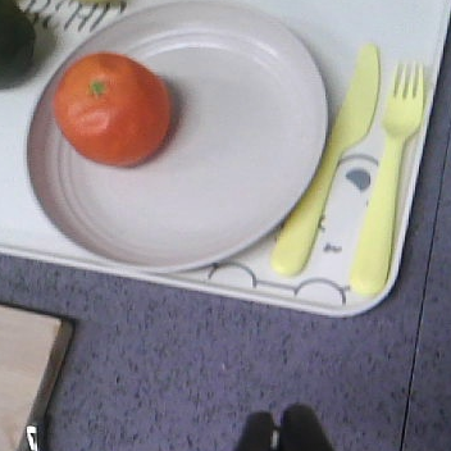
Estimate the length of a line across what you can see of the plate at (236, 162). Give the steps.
Real size: about 19.8 cm
Edge pixels: (40, 204), (315, 67)
Size in pixels = sqrt((315 - 40)^2 + (204 - 67)^2) = 307 px
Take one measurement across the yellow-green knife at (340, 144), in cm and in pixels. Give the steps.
Real size: about 16.1 cm
Edge pixels: (283, 275), (379, 56)
Size in pixels = sqrt((379 - 283)^2 + (275 - 56)^2) = 239 px
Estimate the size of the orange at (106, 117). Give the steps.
Real size: about 6.5 cm
Edge pixels: (84, 156), (139, 64)
Size in pixels = sqrt((139 - 84)^2 + (156 - 64)^2) = 107 px
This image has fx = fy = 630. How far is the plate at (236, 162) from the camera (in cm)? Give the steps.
Distance from the camera = focal length * real size / size in pixels = 630 * 19.8 / 307 = 40.6 cm
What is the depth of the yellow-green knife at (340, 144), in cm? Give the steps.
Distance from the camera = focal length * real size / size in pixels = 630 * 16.1 / 239 = 42.4 cm
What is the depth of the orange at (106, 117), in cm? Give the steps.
Distance from the camera = focal length * real size / size in pixels = 630 * 6.5 / 107 = 38.3 cm
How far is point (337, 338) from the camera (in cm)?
37.6
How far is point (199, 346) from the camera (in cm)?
38.7
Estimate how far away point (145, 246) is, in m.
0.407
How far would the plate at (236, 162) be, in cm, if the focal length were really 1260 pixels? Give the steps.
Distance from the camera = focal length * real size / size in pixels = 1260 * 19.8 / 307 = 81.3 cm
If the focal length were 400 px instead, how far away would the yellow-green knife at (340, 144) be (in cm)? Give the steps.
Distance from the camera = focal length * real size / size in pixels = 400 * 16.1 / 239 = 26.9 cm
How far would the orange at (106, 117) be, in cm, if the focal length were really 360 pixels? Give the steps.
Distance from the camera = focal length * real size / size in pixels = 360 * 6.5 / 107 = 21.9 cm
